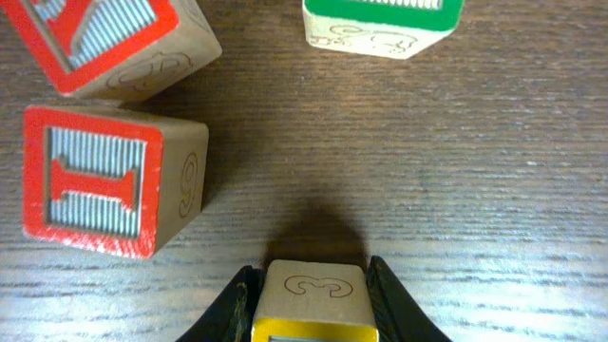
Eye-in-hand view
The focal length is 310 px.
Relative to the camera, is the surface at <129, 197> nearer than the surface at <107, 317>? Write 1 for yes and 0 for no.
1
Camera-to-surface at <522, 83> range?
approximately 9.1 cm
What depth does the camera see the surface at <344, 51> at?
approximately 9.2 cm
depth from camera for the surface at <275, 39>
approximately 9.1 cm
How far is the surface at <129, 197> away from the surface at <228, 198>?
approximately 3.5 cm
